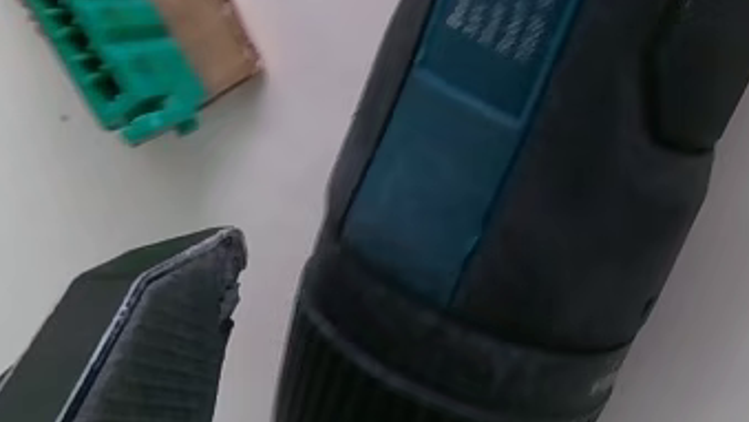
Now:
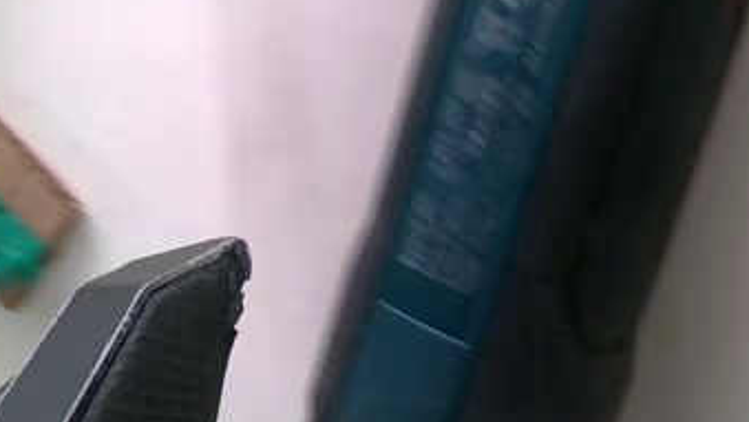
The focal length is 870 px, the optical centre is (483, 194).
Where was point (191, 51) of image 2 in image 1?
out of view
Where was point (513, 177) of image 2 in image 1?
moved
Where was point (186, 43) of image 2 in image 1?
out of view
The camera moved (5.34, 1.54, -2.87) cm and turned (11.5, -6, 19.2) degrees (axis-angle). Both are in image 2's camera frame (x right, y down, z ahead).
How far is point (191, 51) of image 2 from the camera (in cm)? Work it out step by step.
Match in image 1: out of view, so can't triangulate
Depth ≈ 13.2 cm
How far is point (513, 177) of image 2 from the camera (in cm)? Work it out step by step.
Match in image 1: it moved, so can't triangulate
Depth ≈ 9.0 cm
